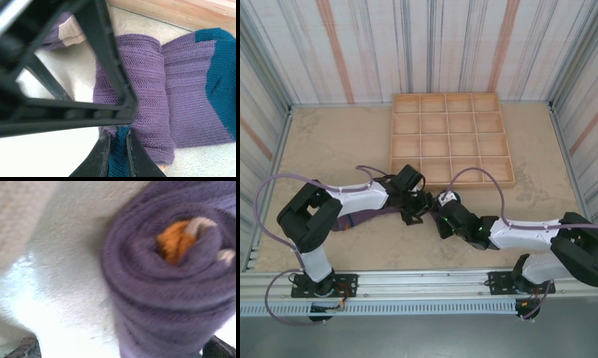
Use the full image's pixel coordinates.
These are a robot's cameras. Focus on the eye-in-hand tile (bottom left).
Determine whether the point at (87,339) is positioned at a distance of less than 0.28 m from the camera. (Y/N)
Y
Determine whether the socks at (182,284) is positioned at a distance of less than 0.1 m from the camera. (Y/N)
Y
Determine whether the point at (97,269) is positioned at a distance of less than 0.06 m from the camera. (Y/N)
N
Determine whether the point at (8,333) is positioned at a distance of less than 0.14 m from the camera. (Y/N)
Y
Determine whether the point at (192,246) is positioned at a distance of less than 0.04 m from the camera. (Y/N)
N
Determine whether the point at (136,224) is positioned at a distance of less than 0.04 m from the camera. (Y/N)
N
